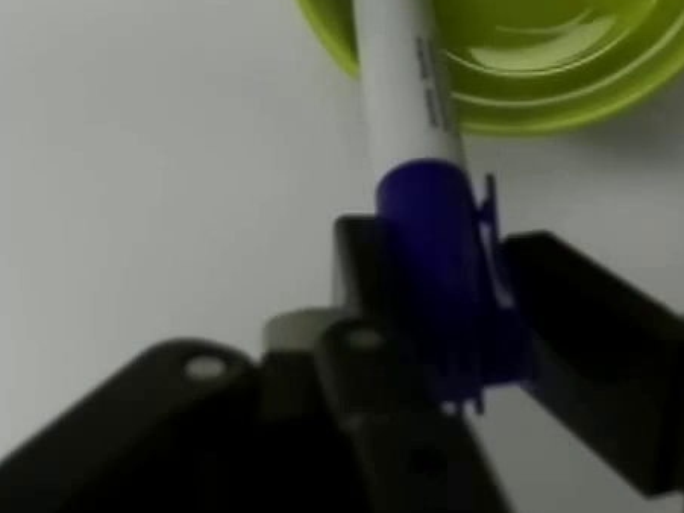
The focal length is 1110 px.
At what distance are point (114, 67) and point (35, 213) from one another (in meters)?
0.051

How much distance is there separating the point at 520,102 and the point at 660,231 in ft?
0.289

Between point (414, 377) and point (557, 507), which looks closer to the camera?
point (414, 377)

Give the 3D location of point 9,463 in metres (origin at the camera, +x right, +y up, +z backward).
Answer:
(-0.031, -0.019, -0.105)

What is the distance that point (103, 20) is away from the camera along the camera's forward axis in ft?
1.014

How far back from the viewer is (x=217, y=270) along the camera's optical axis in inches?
12.54

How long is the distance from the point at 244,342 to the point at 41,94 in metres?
0.093

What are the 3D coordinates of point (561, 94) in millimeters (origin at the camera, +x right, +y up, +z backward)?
(43, 32, -221)

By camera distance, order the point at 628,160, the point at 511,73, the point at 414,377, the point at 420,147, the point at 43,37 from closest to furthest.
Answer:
the point at 414,377 < the point at 420,147 < the point at 511,73 < the point at 628,160 < the point at 43,37

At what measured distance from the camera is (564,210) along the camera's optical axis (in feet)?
0.972

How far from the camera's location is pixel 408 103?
0.183 meters

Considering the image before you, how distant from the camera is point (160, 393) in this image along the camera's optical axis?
11.5 centimetres

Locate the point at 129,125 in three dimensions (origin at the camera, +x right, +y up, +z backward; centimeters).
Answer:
(-6.1, 3.8, -31.5)

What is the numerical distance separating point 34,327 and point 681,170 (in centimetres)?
19.0

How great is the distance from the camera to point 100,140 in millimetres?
317

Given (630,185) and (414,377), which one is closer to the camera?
(414,377)

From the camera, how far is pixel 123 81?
0.312 m

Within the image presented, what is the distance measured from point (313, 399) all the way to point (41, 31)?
221mm

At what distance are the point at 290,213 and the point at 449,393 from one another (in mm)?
162

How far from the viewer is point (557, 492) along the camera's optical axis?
310 millimetres

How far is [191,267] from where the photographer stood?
32.0cm

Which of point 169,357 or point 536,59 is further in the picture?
point 536,59

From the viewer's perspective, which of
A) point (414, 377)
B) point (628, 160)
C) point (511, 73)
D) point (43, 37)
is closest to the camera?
point (414, 377)
